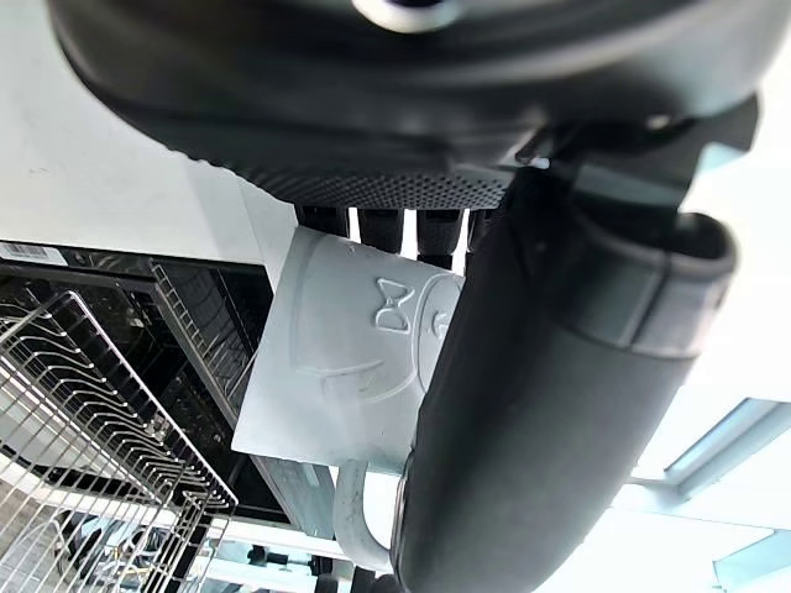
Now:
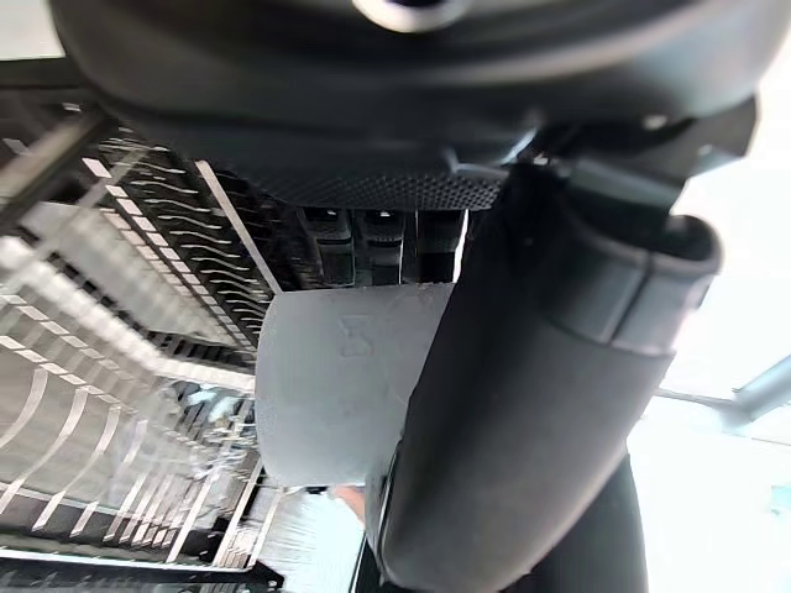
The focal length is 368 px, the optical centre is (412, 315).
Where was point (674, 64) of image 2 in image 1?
on the gripper
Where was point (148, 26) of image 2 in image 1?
on the gripper
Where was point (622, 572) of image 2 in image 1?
out of view
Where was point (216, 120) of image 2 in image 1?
on the gripper
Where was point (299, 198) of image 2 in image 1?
on the gripper
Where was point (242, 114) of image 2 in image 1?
on the gripper
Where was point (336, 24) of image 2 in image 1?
on the gripper
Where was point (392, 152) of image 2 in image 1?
on the gripper
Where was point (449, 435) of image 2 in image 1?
on the gripper
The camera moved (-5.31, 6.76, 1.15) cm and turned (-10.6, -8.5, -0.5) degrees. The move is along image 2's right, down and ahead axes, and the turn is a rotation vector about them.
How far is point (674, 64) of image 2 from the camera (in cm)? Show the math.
Match in image 1: it moves with the camera, so can't triangulate
Depth ~ 3.8 cm
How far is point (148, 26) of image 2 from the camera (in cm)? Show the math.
Match in image 1: it moves with the camera, so can't triangulate
Depth ~ 3.8 cm
